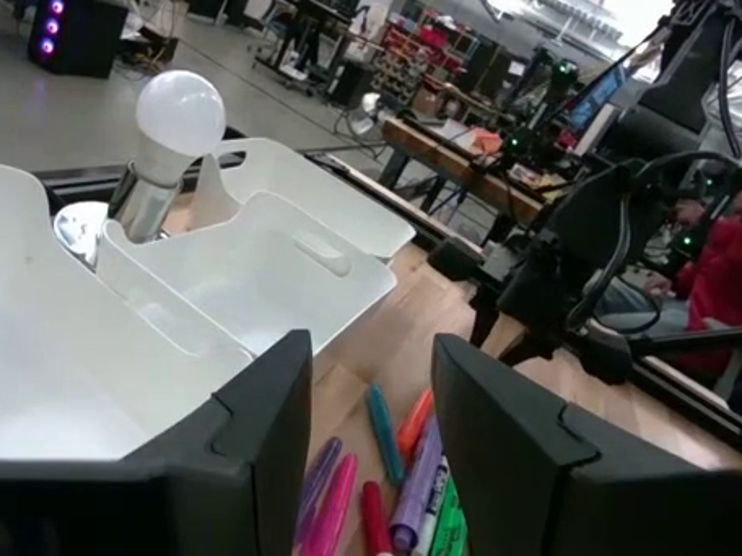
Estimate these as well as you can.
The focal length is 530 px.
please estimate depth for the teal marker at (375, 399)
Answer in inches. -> Somewhere near 15.7in.
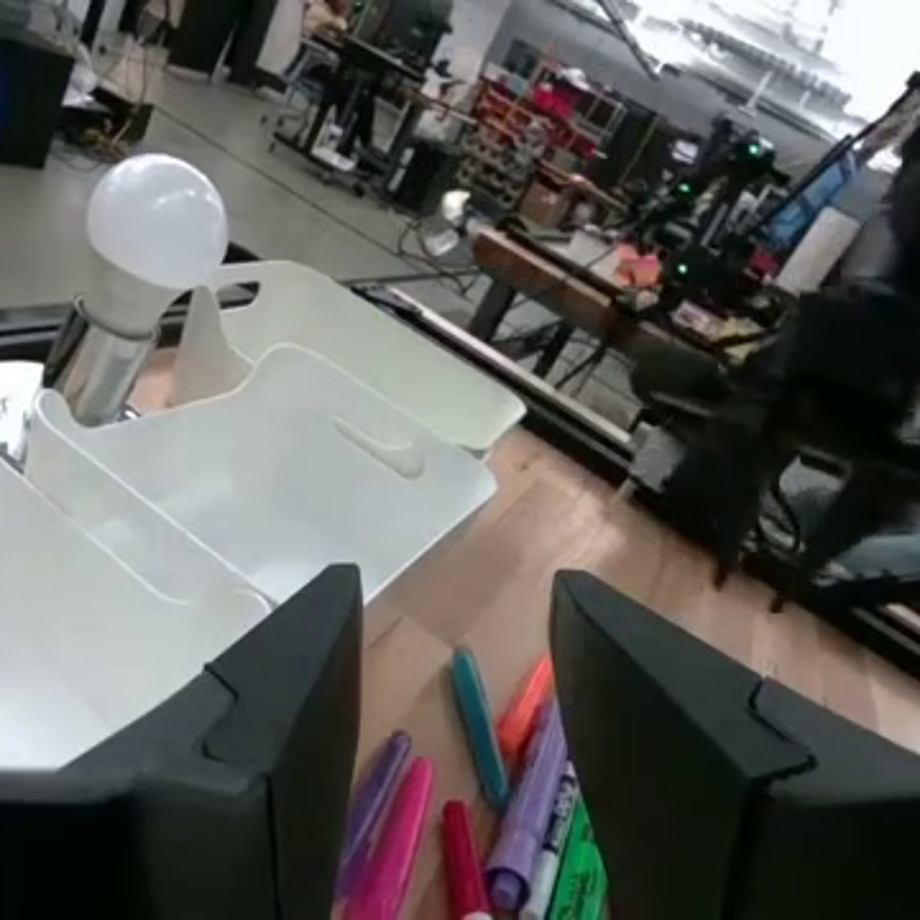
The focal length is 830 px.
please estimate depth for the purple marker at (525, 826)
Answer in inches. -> Somewhere near 12.5in.
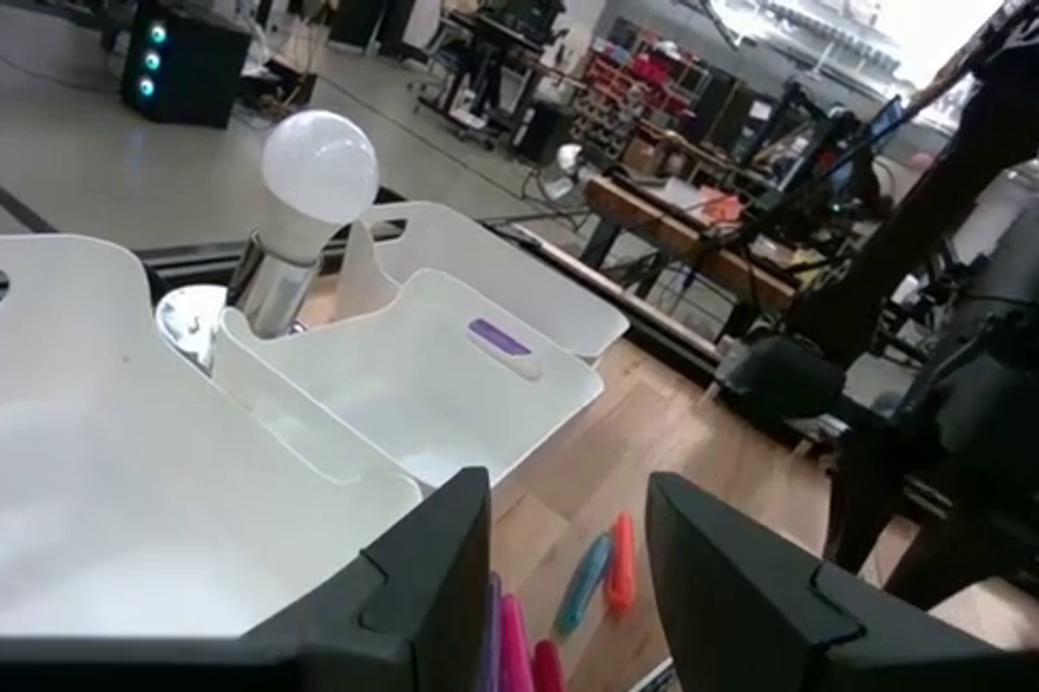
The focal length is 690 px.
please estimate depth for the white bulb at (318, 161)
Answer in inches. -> Somewhere near 12.9in.
